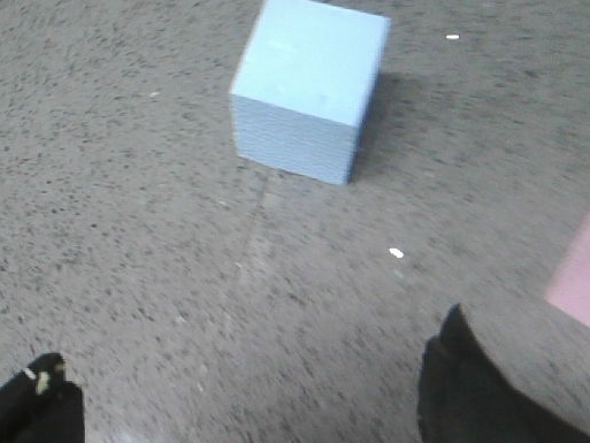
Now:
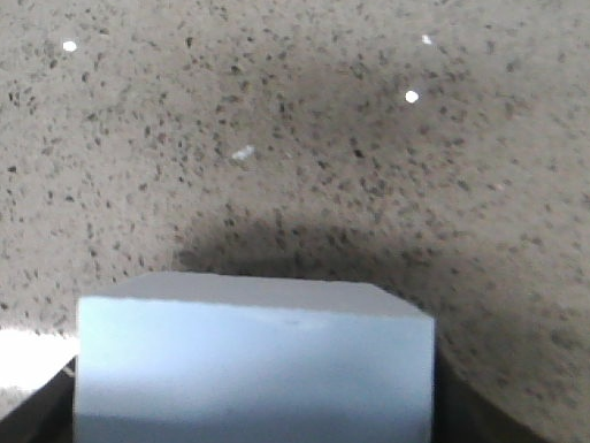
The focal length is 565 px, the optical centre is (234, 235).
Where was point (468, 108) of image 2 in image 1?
[174, 18]
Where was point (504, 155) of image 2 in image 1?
[185, 39]
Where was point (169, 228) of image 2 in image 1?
[19, 46]
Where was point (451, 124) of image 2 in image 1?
[164, 23]
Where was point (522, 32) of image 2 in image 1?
out of view
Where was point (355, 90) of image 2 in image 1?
[125, 4]
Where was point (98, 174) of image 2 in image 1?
out of view
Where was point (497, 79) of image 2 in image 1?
[191, 9]
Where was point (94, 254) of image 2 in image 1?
out of view
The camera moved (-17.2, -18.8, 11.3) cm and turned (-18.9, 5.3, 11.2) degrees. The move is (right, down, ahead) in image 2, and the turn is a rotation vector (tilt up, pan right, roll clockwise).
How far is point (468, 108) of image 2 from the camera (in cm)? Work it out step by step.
Same point in image 1: (174, 18)
Lens distortion: small
Without the rotation = (174, 18) rotated by (18.9, -5.3, -11.2) degrees = (29, -217)
Parallax in x = 29 - 468 = -439 px
Pixels from centre = 29 - 234 = -205 px
Depth = (focal length * move right - pixels from centre * move ahead) / parallax = (565 * (-17.2) - (-205) * 11.3) / (-439) = (-9718 - (-2316.5)) / (-439) = -7401.5 / (-439) = 16.9 cm
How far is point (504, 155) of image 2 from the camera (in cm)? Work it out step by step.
Same point in image 1: (185, 39)
Lens distortion: small
Without the rotation = (185, 39) rotated by (18.9, -5.3, -11.2) degrees = (50, -188)
Parallax in x = 50 - 504 = -454 px
Pixels from centre = 50 - 234 = -184 px
Depth = (focal length * move right - pixels from centre * move ahead) / parallax = (565 * (-17.2) - (-184) * 11.3) / (-454) = (-9718 - (-2079.2)) / (-454) = -7638.8 / (-454) = 16.8 cm
